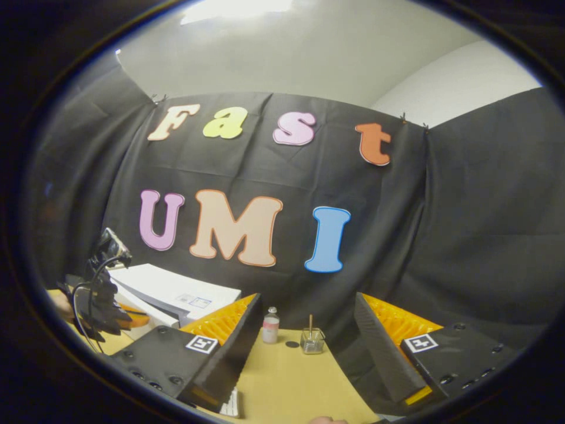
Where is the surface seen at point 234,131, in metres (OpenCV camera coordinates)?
(-0.291, -0.518, 0.973)

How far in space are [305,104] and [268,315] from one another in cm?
130.6

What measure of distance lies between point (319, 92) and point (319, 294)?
2.718 m

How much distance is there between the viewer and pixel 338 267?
859 millimetres

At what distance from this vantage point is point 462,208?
542 millimetres

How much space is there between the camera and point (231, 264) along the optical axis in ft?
2.762

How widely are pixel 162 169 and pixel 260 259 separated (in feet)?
2.711

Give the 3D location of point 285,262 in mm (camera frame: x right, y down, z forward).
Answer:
(8, 271, 859)

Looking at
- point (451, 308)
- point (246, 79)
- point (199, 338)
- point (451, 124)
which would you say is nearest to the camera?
point (199, 338)

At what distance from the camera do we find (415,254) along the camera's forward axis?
2.555 ft

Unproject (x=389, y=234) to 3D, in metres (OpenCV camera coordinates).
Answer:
(0.534, 0.125, 0.828)

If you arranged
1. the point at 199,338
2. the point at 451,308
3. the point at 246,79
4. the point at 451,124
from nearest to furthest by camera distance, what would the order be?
the point at 199,338 → the point at 451,308 → the point at 451,124 → the point at 246,79

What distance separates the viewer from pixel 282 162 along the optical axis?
0.938m

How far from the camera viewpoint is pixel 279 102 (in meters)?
1.013

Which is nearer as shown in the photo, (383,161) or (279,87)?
(383,161)

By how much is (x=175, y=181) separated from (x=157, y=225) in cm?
29.3

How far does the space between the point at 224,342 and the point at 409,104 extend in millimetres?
2137

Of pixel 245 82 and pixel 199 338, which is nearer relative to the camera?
pixel 199 338

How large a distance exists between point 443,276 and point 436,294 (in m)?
0.103

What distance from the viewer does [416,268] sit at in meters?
0.737

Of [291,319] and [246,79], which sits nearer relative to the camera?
[291,319]

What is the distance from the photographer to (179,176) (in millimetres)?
926

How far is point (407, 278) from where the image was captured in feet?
2.538
